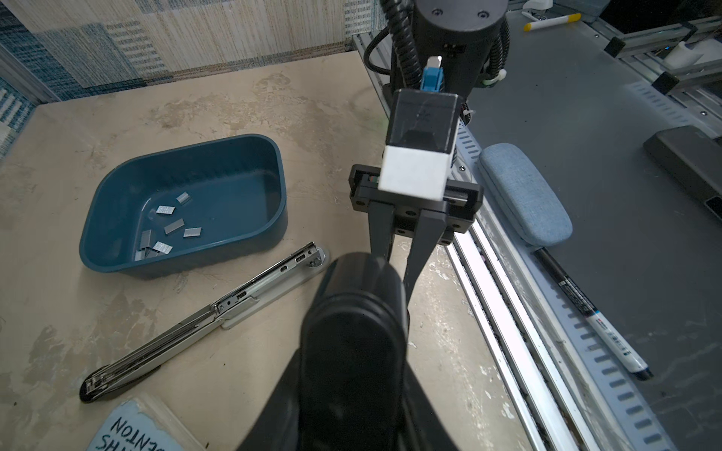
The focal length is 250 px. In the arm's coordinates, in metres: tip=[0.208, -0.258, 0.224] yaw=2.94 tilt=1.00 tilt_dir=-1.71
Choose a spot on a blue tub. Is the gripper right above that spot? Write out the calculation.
Blue tub: at (234, 250)
Spot straight below the gripper: (363, 371)
Offset right in the image ≈ -0.155 m
Offset up in the image ≈ 0.125 m
Image right, in the arm's axes = (cos(yaw), sin(yaw)) = (cos(2.94), sin(2.94)) = (-0.980, 0.200)
Image up, in the arm's axes = (-sin(yaw), cos(yaw)) = (-0.200, -0.980)
Move = offset right × image right + offset up × image up = -0.155 × (-0.980, 0.200) + 0.125 × (-0.200, -0.980) = (0.127, -0.153) m
Target = tip + move = (0.208, -0.258) + (0.127, -0.153) = (0.335, -0.411) m
Length of the move = √(0.127² + (-0.153)²) = 0.199 m
Lined up (within 0.02 m)? 0.199 ≥ 0.02, so no
